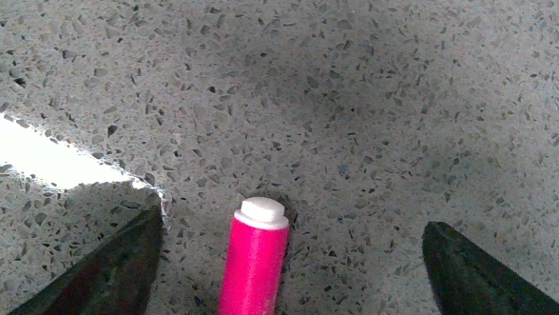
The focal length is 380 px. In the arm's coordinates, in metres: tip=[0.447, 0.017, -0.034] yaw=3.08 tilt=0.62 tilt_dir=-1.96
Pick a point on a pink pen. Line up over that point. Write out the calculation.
Pink pen: pixel (251, 287)
Going straight down, the gripper lands at: (293, 229)
Error right in the image ≈ -0.012 m
Error up in the image ≈ -0.014 m
Image right, in the arm's axes = (cos(yaw), sin(yaw)) = (cos(3.08), sin(3.08)) = (-0.998, 0.062)
Image up, in the arm's axes = (-sin(yaw), cos(yaw)) = (-0.062, -0.998)
Move = error right × image right + error up × image up = -0.012 × (-0.998, 0.062) + (-0.014) × (-0.062, -0.998) = (0.013, 0.013) m
New position = tip + move = (0.447, 0.017) + (0.013, 0.013) = (0.460, 0.030) m
Length of the move = √(0.013² + 0.013²) = 0.018 m
Lined up before moving (within 0.02 m)? 0.018 < 0.02, so yes
